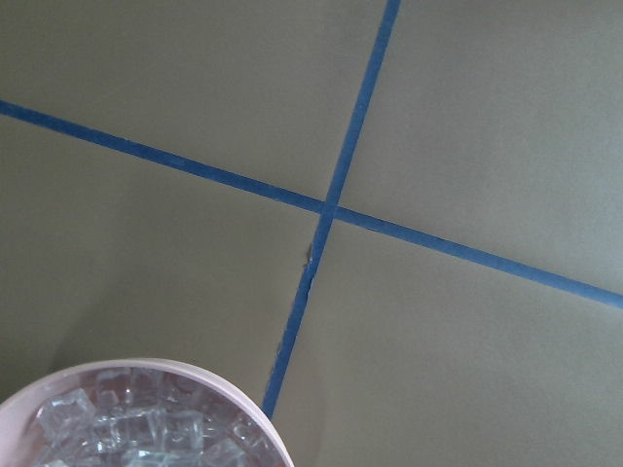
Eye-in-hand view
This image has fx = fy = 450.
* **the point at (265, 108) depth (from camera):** 13.7 inches
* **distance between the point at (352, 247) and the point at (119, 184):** 7.3 inches
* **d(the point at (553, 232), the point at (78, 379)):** 14.0 inches
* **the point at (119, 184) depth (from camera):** 13.5 inches
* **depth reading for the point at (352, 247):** 13.7 inches
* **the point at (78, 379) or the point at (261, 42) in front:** The point at (78, 379)
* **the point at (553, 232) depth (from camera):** 13.9 inches
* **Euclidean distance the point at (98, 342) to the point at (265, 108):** 8.6 inches
